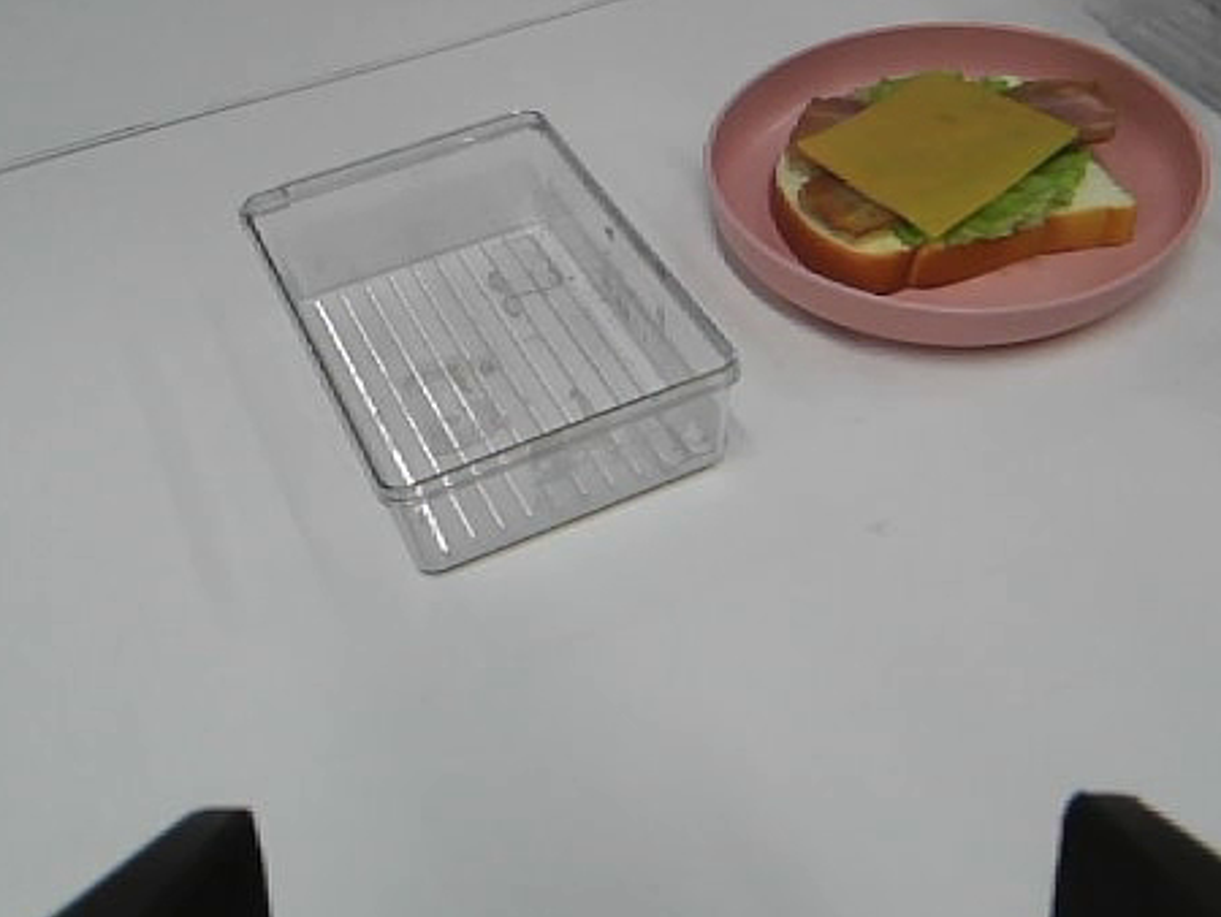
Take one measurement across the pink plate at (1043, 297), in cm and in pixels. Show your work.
Physical size: about 20.4 cm
Edges: (712, 185), (1208, 185)
Size in the image = 1208 - 712 = 496 px
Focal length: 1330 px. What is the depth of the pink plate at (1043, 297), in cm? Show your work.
Depth = focal length * physical size / size in the image = 1330 * 20.4 / 496 = 54.7 cm
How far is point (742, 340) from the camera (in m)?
0.545
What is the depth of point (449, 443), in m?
0.515
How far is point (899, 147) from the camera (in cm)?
56.6
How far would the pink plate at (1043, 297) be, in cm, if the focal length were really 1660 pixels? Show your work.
Depth = focal length * physical size / size in the image = 1660 * 20.4 / 496 = 68.3 cm
